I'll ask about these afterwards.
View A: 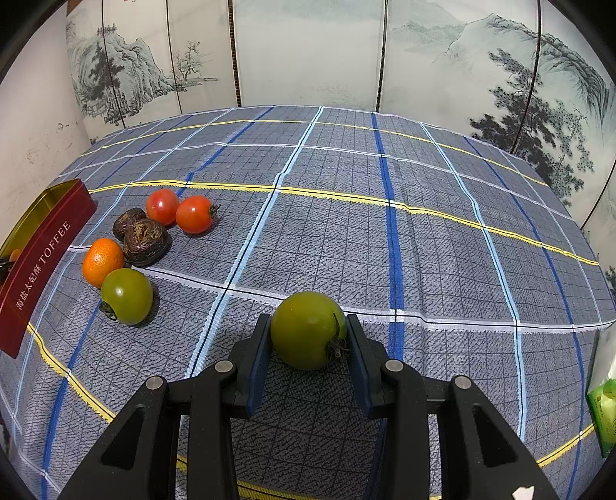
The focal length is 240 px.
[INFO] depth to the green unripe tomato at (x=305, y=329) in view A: 9.4 centimetres.
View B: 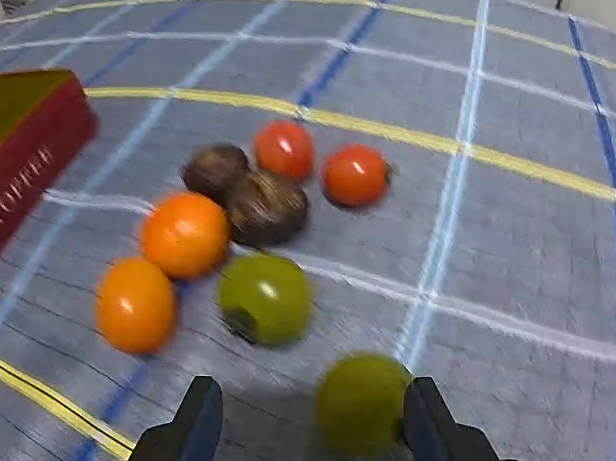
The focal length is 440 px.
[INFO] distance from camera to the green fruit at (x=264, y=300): 15.9 centimetres.
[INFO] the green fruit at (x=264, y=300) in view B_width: 3.8 centimetres.
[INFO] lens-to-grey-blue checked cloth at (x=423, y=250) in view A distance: 16.2 centimetres.
